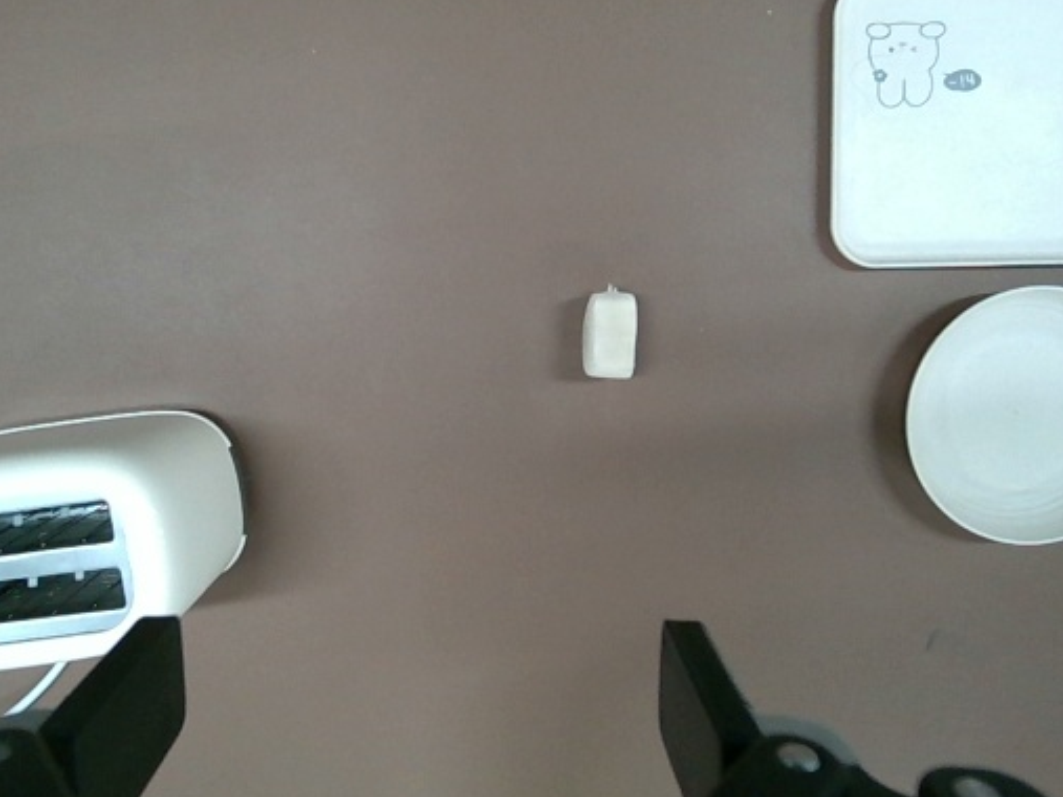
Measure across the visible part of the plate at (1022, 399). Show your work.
Physical span: about 19.9 cm
Opposite edges: (1021, 290), (1021, 544)
Span in pixels = 544 - 290 = 254 px
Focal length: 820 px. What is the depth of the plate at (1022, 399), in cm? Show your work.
Depth = focal length * physical span / span in pixels = 820 * 19.9 / 254 = 64.2 cm
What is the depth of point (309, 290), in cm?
62.7
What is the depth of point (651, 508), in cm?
64.3
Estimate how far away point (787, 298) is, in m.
0.630
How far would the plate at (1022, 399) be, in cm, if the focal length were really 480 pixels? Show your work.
Depth = focal length * physical span / span in pixels = 480 * 19.9 / 254 = 37.6 cm
